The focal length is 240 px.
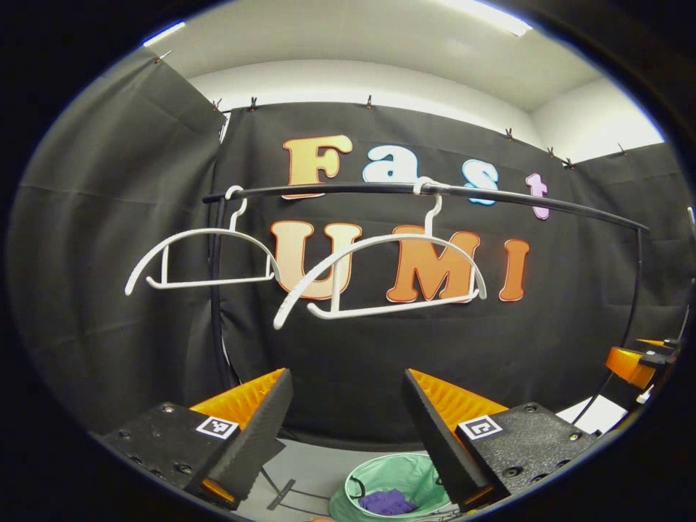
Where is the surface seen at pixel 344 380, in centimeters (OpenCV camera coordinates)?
(-1.2, 44.9, 67.8)

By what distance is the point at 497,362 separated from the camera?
2.202 feet

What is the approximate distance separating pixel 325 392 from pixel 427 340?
15.62 inches

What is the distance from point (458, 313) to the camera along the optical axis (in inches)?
26.60

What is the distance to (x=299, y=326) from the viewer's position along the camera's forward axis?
0.66m

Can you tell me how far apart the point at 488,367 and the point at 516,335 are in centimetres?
17.8

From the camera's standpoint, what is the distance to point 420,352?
2.219 feet

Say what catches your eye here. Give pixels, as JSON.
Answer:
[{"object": "purple garment", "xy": [386, 502]}, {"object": "black rail", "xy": [441, 190]}]

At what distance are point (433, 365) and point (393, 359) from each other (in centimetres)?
14.4

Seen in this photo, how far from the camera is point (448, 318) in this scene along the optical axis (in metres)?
0.67

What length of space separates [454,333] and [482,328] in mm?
110

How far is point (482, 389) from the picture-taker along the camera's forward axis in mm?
674

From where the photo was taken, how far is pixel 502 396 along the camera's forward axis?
0.69 metres

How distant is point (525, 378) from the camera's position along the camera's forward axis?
69.0cm

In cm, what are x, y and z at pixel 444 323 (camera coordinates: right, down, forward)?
(30.8, 22.7, 67.4)
